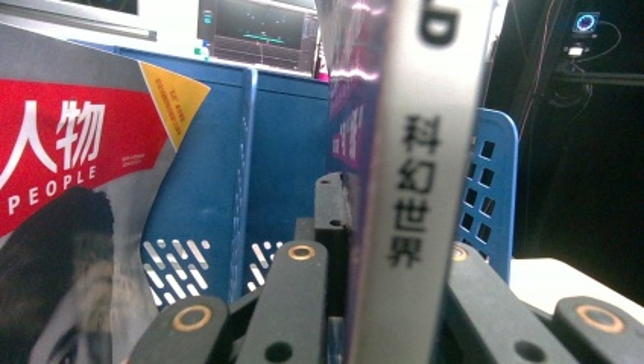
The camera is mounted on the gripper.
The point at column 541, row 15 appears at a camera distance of 131.5 cm.
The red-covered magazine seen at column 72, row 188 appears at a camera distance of 13.9 cm.
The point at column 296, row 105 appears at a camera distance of 24.6 cm.
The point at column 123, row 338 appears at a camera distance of 20.8 cm.
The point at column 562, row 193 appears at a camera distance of 146.5 cm.
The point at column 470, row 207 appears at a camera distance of 24.2 cm.
